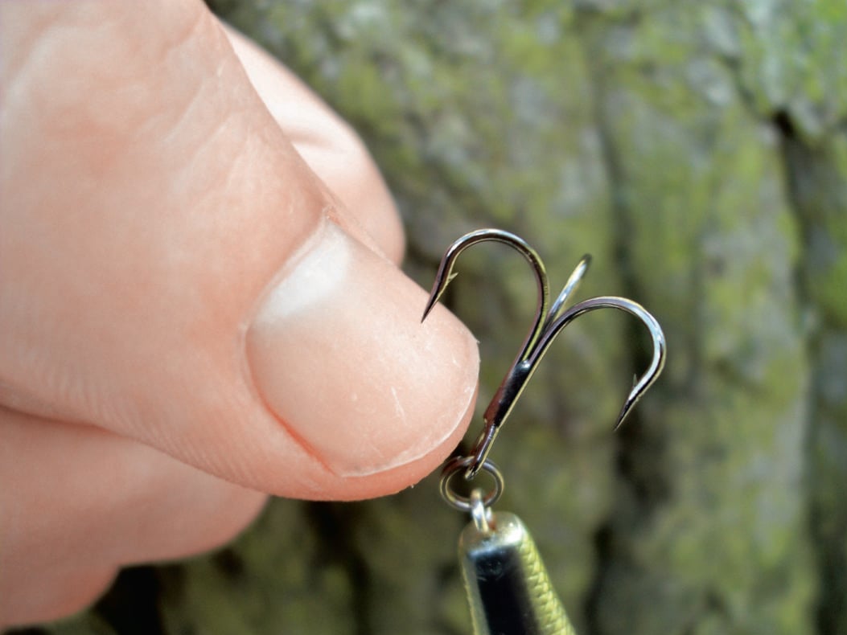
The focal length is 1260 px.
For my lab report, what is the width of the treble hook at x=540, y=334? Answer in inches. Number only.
0.7
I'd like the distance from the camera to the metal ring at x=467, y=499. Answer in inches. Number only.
3.9
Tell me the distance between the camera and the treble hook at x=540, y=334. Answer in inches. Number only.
3.7
